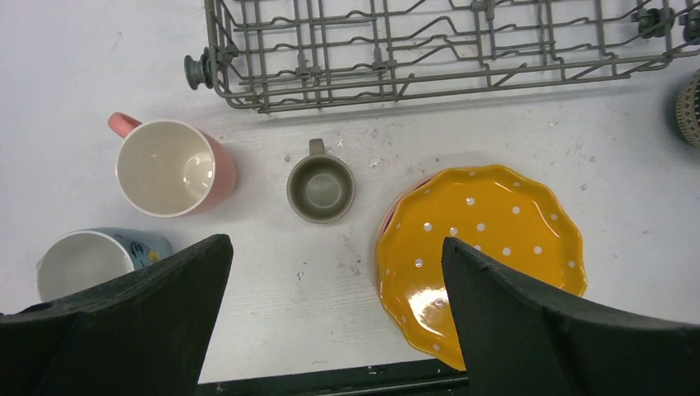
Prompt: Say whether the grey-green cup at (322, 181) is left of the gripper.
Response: Yes

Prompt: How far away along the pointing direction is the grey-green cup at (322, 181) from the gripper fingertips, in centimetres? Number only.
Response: 18.2

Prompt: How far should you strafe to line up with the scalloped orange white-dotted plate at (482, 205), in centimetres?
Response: right: 13.6

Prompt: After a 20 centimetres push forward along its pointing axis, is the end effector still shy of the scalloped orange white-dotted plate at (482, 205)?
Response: No

